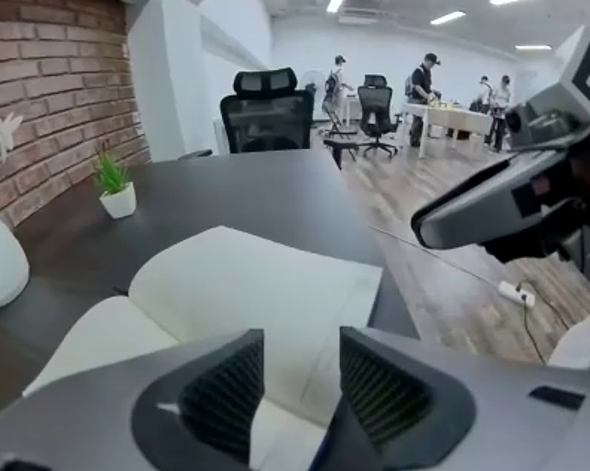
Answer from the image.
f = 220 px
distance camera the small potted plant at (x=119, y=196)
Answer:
The small potted plant at (x=119, y=196) sits 0.336m from the camera.
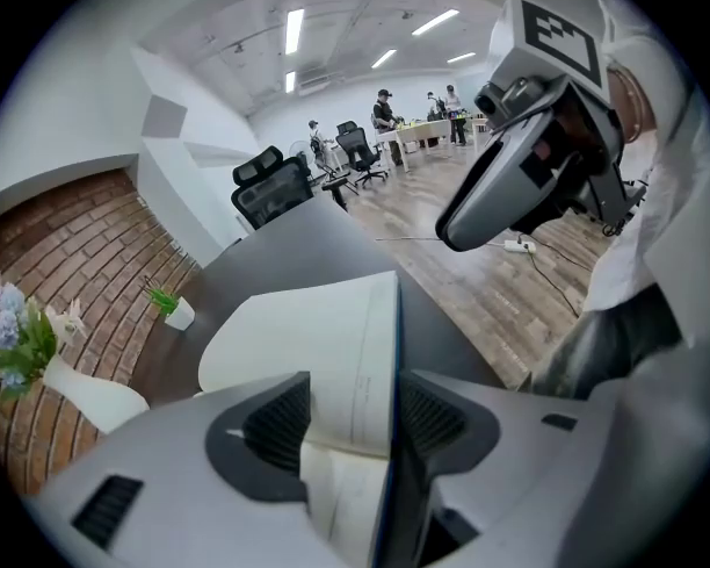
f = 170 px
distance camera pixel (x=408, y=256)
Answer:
Pixel (x=408, y=256) sits 1.344m from the camera.
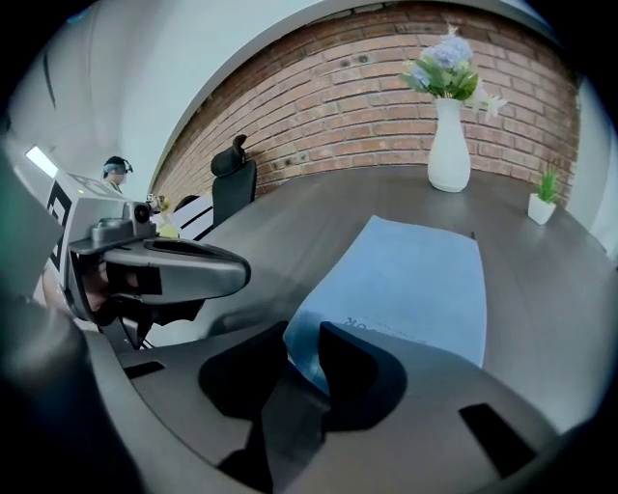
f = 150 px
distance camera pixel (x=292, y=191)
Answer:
Pixel (x=292, y=191) sits 0.509m from the camera.
